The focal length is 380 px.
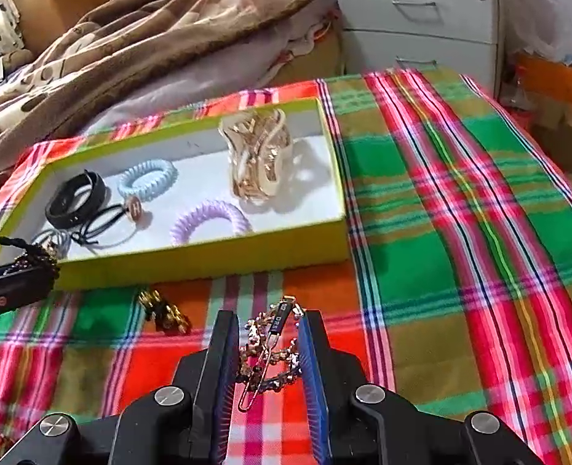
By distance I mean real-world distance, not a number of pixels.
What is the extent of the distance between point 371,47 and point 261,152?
0.741m

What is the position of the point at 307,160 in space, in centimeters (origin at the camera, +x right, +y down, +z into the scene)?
(1.7, -5.6, 29.1)

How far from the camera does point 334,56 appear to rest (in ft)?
2.899

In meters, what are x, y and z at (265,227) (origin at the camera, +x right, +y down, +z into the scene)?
(-0.013, -0.003, 0.245)

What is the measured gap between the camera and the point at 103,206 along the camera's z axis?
298 millimetres

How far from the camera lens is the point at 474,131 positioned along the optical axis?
0.280 m

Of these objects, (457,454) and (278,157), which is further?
(278,157)

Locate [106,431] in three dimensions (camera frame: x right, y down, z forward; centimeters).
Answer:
(-3.9, 4.4, 6.8)

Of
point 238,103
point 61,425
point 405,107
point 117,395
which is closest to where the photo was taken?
point 61,425

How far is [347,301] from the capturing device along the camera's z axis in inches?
7.76

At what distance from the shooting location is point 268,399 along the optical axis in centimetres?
16.5

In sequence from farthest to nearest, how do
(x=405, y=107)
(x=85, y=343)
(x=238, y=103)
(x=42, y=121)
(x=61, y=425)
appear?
(x=42, y=121) → (x=238, y=103) → (x=405, y=107) → (x=85, y=343) → (x=61, y=425)

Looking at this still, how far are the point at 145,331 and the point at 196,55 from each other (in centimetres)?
56.0

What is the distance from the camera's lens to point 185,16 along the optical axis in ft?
3.140

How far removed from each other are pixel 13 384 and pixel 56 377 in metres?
0.039

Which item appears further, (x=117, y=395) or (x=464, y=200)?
(x=464, y=200)

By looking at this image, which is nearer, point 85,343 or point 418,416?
point 418,416

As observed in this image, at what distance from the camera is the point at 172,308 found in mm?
204

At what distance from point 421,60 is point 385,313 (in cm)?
78.6

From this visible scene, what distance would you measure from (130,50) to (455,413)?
0.723m

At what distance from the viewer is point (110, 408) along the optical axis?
0.550 feet

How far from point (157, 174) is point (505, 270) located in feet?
0.925

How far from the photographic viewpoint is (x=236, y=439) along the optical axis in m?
0.154
